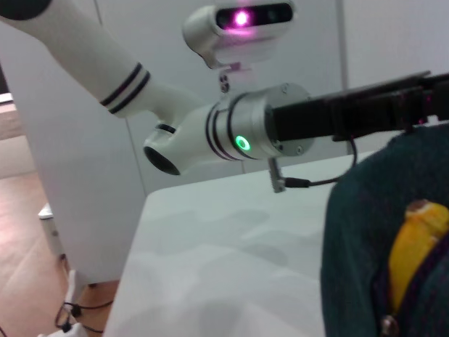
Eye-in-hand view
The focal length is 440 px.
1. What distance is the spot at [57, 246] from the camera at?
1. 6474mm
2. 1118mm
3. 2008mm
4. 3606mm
3
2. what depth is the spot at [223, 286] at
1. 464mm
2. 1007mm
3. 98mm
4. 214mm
1
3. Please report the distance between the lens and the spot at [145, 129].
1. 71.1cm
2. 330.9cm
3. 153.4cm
3
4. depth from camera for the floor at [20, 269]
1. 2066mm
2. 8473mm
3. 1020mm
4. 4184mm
1
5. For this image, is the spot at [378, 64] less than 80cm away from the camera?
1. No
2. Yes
1
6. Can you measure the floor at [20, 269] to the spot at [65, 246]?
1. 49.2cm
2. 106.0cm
1
